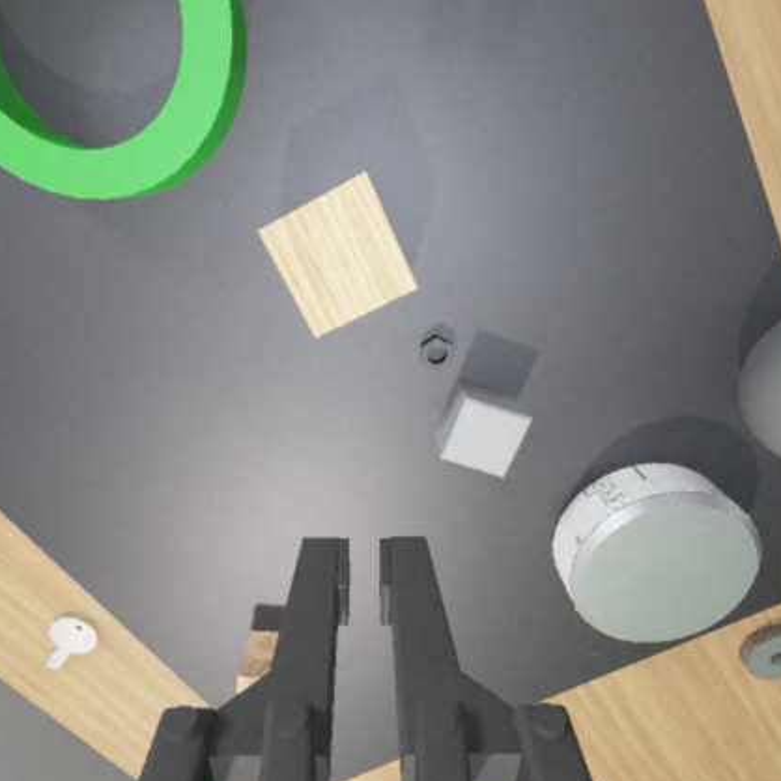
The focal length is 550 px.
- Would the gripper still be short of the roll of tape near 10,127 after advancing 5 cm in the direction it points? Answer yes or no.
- Yes
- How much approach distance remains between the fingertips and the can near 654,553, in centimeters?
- 9.8 cm
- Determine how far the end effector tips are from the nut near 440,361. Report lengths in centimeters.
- 13.9 cm
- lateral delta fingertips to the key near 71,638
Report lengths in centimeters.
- 16.6 cm left
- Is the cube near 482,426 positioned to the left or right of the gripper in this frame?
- Right
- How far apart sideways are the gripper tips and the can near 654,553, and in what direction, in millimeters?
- 128 mm right
